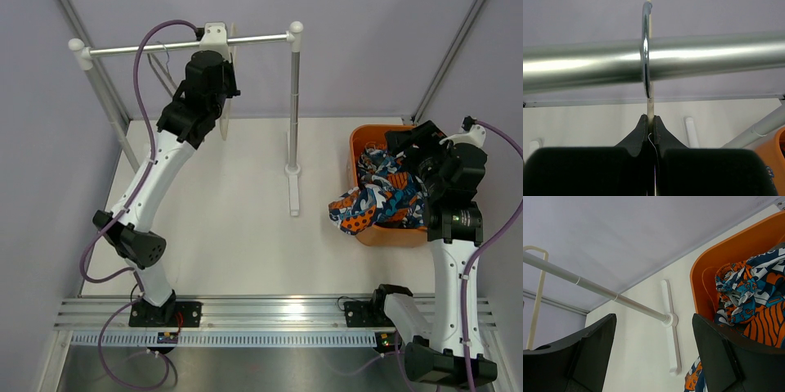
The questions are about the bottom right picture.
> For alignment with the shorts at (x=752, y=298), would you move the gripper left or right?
Right
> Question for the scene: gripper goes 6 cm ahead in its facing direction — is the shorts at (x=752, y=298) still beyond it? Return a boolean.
True
